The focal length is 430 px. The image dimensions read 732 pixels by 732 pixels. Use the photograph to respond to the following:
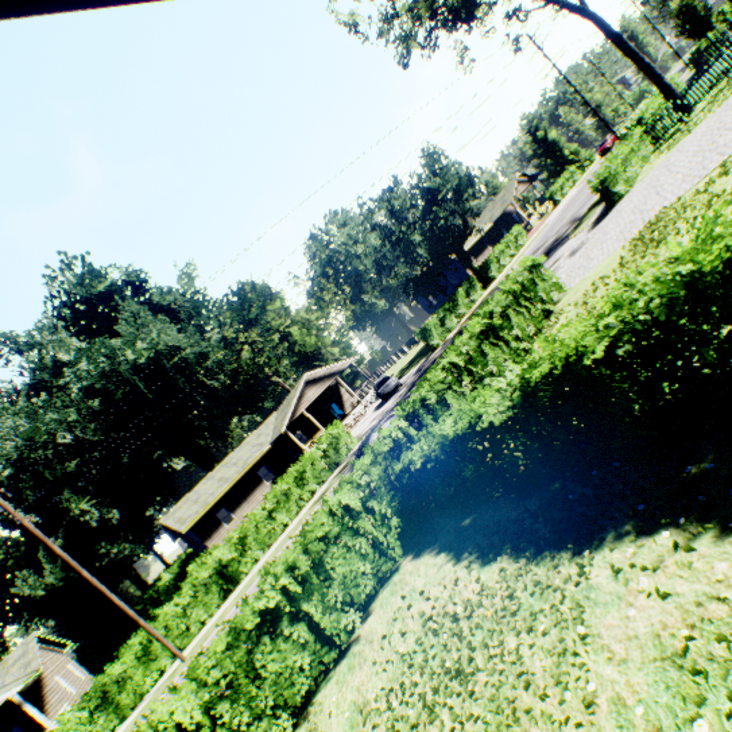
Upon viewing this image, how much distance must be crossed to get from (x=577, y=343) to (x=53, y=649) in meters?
42.3

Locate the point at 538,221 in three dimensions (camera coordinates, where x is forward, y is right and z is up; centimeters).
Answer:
(5907, 2377, 1956)

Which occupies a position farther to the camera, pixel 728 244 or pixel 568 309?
pixel 568 309

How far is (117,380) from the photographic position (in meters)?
49.2

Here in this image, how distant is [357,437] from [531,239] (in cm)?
2904

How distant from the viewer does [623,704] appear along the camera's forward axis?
3210 mm

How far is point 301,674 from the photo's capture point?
7262mm

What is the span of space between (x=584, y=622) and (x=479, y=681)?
1539 mm

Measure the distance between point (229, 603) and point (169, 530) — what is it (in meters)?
25.7

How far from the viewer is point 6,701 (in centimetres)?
2217

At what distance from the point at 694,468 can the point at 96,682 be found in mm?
24621

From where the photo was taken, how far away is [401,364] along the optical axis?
5537 centimetres

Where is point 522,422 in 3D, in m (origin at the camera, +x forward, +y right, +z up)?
(6.27, 2.35, -0.86)

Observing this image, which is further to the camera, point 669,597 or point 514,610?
point 514,610

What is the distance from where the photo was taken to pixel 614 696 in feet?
10.9

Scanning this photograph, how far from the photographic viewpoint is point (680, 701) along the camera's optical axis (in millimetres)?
2877

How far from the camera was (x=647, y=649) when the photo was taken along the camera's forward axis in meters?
3.38

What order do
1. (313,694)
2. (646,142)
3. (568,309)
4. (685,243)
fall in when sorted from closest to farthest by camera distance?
(313,694) → (685,243) → (568,309) → (646,142)

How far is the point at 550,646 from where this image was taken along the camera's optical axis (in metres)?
4.30

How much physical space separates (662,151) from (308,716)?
29820 mm

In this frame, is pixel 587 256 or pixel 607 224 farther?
pixel 607 224

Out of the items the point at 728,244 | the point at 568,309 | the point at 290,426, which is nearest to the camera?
the point at 728,244

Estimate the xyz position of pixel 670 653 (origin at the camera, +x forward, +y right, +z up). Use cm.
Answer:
(319, 244, -230)
